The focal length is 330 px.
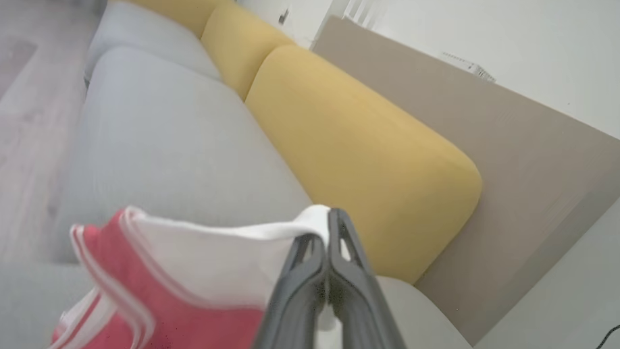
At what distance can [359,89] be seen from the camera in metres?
1.136

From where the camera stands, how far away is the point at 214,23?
93.20 inches

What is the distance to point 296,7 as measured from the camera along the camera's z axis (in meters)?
2.153

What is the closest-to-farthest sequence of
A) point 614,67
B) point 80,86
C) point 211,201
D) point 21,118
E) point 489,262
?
1. point 211,201
2. point 489,262
3. point 614,67
4. point 21,118
5. point 80,86

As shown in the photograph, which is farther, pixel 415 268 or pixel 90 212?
pixel 415 268

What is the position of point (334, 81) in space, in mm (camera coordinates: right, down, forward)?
(89, -334, 1198)

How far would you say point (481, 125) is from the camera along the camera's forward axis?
994 mm

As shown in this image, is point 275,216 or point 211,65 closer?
point 275,216

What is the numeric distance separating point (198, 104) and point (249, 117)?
0.276 m

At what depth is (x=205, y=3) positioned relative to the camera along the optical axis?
98.60 inches

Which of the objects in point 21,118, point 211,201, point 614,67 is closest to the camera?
point 211,201

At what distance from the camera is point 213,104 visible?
118.5 centimetres

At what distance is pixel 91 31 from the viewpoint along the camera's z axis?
8.265 feet

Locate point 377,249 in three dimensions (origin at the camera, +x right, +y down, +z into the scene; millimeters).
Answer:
(176, 194, 840)

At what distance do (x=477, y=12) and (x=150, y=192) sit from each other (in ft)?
5.062

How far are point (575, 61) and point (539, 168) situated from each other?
1.870 ft

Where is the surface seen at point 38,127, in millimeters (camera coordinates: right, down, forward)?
(-993, -170, 1224)

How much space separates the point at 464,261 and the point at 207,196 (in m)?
0.739

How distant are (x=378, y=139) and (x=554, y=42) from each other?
0.866 m

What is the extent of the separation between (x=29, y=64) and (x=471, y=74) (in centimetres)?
194.7

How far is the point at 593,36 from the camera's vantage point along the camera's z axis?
108.6cm

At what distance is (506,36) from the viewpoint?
133.0 centimetres

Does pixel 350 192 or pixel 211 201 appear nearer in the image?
pixel 211 201
